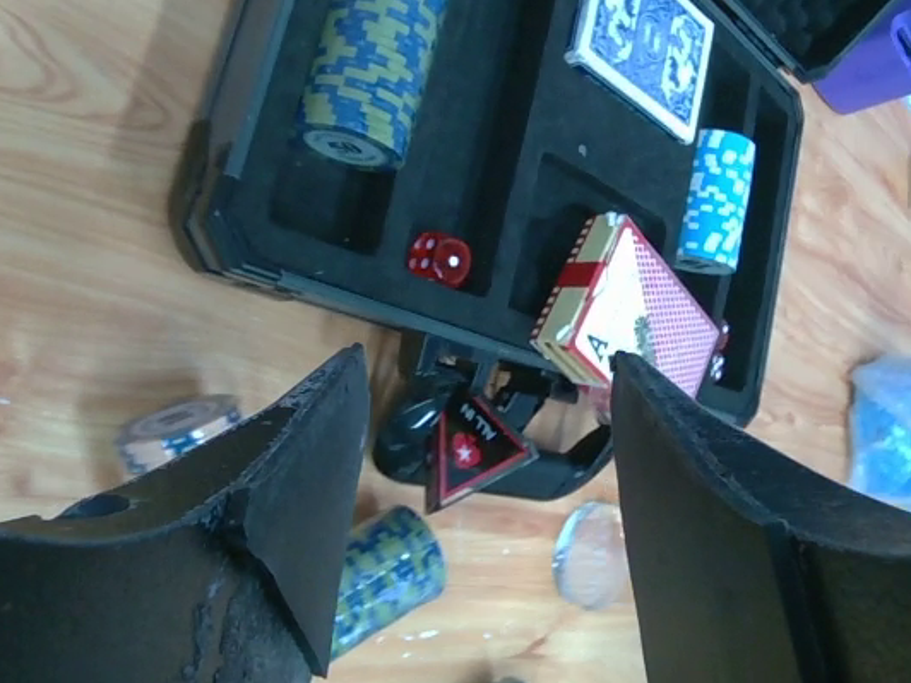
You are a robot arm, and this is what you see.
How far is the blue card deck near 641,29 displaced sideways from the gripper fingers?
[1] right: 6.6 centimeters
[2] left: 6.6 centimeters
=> [1]
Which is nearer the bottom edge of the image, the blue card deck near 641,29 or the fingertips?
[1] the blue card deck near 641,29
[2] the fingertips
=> [2]
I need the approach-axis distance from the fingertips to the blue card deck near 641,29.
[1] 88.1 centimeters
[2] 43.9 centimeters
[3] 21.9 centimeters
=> [3]
